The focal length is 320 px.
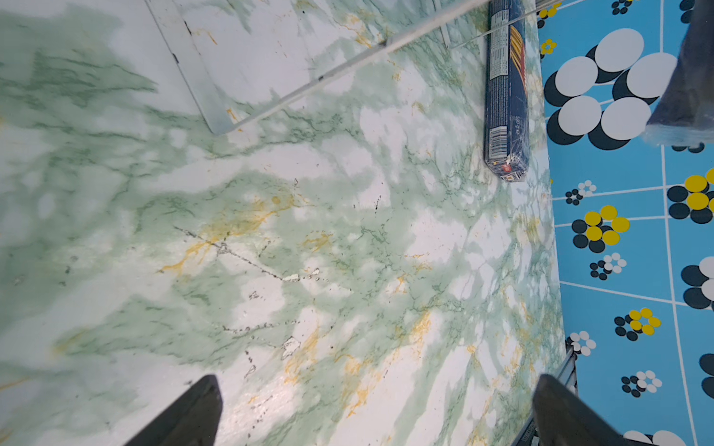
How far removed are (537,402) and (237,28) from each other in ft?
0.669

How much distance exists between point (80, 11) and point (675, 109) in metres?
0.233

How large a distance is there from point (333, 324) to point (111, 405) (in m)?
0.112

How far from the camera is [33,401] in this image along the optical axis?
11.8cm

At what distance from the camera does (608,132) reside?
61.0 cm

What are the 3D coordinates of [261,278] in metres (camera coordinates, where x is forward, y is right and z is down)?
(0.177, -0.050, 0.027)

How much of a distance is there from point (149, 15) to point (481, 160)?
0.351 m

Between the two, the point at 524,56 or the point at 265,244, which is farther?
the point at 524,56

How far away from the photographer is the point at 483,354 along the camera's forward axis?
0.364m

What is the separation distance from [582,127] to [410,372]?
64.5 cm

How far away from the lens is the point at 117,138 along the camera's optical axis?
0.134 meters

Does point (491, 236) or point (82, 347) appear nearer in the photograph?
point (82, 347)

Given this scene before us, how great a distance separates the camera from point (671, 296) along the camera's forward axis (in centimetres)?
55.7

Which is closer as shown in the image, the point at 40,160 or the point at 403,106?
the point at 40,160

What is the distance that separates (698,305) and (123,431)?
2.627 feet

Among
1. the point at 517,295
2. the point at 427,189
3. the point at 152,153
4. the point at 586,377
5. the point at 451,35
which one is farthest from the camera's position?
the point at 586,377

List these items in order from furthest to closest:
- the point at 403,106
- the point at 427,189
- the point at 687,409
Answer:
the point at 687,409 → the point at 427,189 → the point at 403,106

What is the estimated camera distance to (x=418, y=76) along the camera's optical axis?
0.297 metres

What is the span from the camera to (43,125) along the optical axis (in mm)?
120

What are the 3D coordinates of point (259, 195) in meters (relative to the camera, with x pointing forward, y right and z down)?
(0.178, -0.052, -0.015)

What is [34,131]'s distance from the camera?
11.8 cm

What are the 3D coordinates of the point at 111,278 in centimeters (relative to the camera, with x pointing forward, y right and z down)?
(13.2, -9.6, 2.0)

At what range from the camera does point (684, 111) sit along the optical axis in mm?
110
